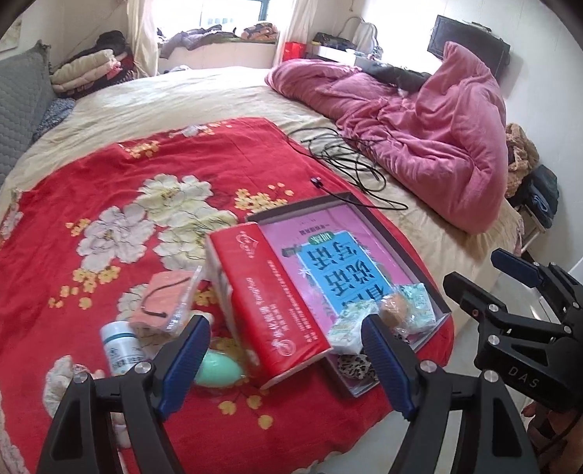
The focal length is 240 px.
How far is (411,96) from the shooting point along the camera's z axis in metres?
0.778

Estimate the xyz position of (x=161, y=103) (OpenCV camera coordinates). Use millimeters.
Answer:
(-541, -577, 791)

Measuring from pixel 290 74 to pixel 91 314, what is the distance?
1.067 meters

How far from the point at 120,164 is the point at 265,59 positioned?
288.9 cm

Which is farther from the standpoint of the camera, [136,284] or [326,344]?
[136,284]

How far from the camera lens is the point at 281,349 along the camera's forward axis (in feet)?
0.659

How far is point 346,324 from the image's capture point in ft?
0.905

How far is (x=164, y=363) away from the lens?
0.071 m

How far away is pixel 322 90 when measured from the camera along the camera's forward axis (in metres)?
0.824

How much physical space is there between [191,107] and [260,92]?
0.368 m

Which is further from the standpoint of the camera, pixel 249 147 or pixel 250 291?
pixel 249 147

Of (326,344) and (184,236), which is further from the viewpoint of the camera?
(184,236)

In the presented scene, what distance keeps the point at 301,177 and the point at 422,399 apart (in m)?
0.509

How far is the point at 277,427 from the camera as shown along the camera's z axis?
20.3cm

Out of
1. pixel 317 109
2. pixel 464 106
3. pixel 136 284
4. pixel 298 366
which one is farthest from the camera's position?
pixel 317 109

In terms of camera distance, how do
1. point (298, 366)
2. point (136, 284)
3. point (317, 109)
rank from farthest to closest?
point (317, 109) > point (136, 284) > point (298, 366)

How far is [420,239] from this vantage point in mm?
470

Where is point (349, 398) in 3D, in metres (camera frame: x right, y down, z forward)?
(0.074, 0.199, 0.242)

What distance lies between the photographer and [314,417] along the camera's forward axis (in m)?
0.219

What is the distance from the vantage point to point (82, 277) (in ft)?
0.895

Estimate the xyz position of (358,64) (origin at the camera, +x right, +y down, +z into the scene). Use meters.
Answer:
(0.727, -1.889, 2.042)

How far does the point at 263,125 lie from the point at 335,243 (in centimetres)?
46.6

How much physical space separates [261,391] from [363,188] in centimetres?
48.2
